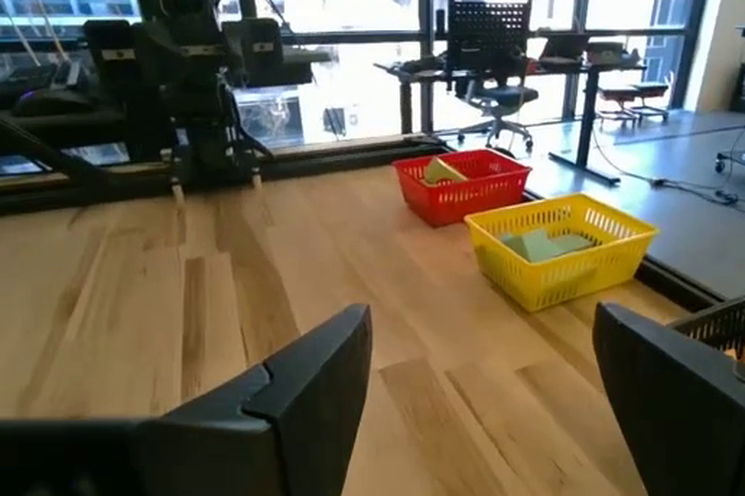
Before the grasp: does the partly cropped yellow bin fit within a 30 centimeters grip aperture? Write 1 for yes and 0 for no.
1
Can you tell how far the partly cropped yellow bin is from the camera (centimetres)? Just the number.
40.1
